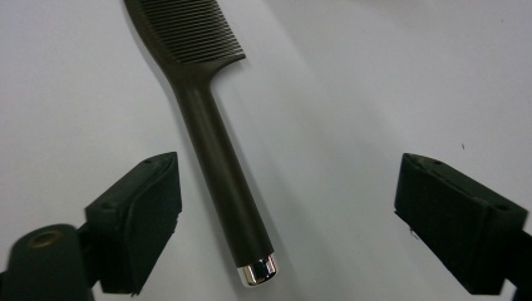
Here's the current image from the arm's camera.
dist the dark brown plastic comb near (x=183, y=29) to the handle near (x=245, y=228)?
4.7 inches.
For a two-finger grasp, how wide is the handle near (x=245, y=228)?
0.7 inches.
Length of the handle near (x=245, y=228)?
4.2 inches.
